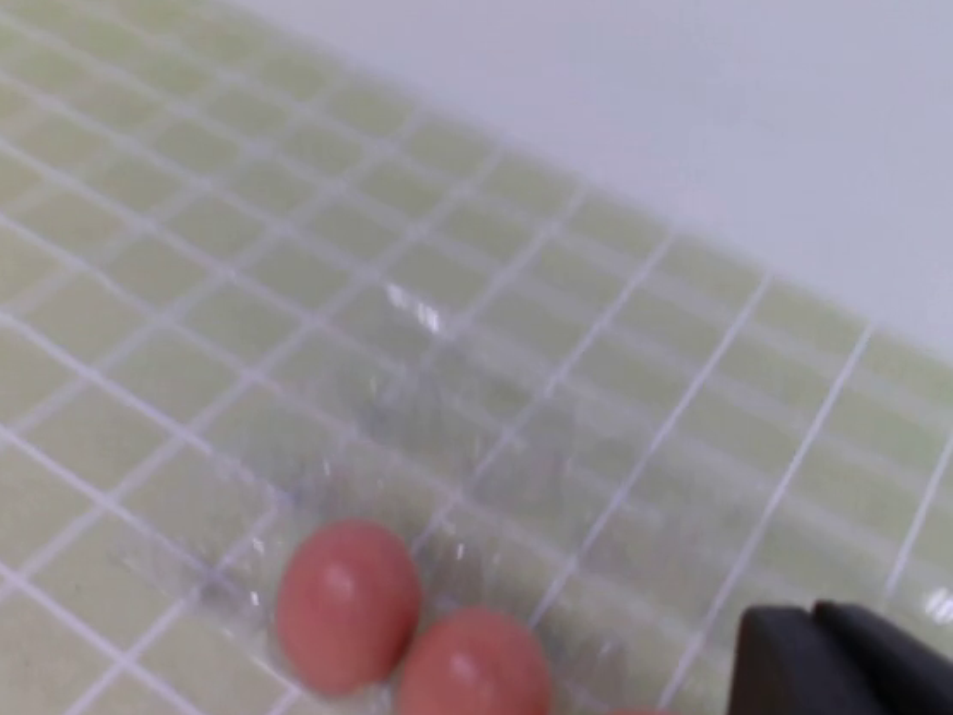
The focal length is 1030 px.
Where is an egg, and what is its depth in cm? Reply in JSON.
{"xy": [475, 688], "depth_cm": 27.8}
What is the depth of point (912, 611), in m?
0.378
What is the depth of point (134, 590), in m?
0.341
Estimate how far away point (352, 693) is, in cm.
30.9
